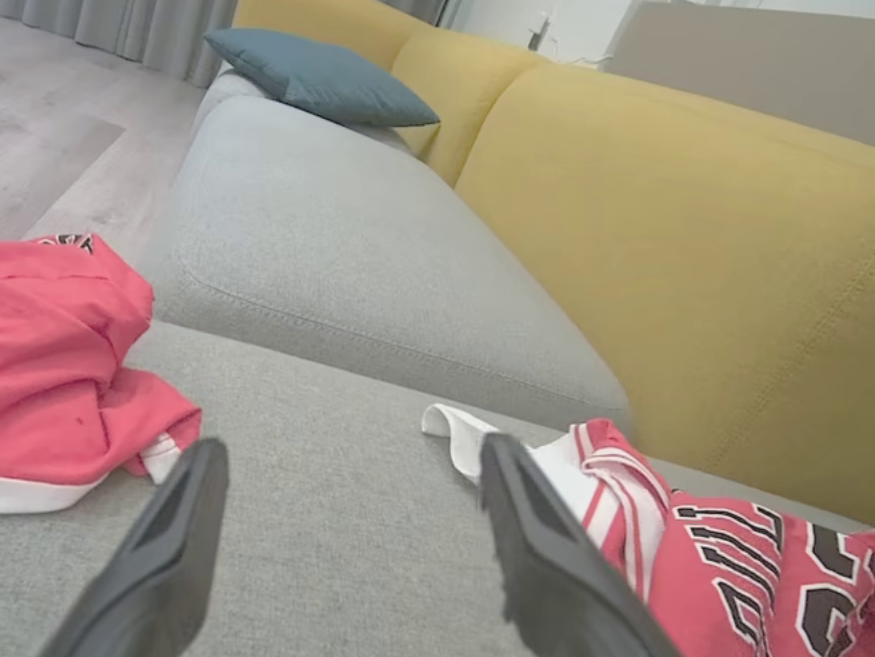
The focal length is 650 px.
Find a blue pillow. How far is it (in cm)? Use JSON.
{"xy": [316, 75], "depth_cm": 154.7}
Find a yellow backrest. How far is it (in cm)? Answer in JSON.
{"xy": [803, 286], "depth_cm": 63.2}
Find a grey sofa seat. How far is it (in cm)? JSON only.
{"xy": [323, 255], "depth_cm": 66.8}
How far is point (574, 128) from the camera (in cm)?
112.9
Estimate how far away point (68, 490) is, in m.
0.24
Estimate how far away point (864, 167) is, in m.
0.64
